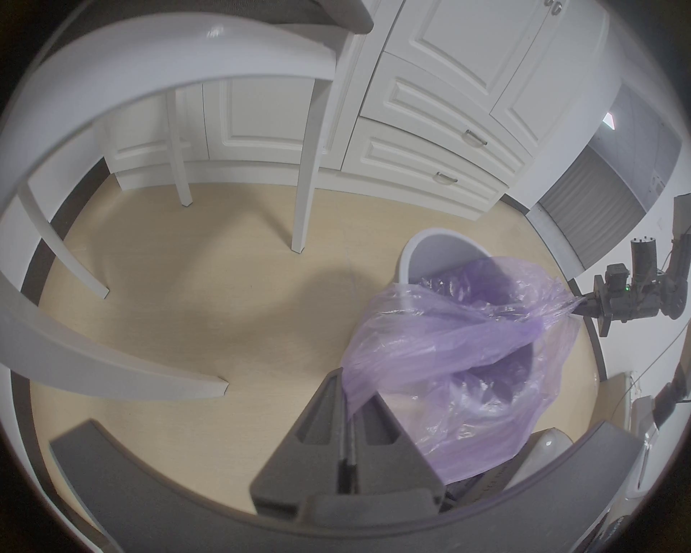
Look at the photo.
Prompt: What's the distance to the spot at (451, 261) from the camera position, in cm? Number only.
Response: 26

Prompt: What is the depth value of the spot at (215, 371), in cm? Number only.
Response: 26

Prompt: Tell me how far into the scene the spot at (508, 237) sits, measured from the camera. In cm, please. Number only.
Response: 99

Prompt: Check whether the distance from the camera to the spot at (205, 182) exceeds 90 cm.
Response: No.

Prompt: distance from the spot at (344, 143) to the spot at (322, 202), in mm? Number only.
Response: 192

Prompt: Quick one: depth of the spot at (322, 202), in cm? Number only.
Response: 57

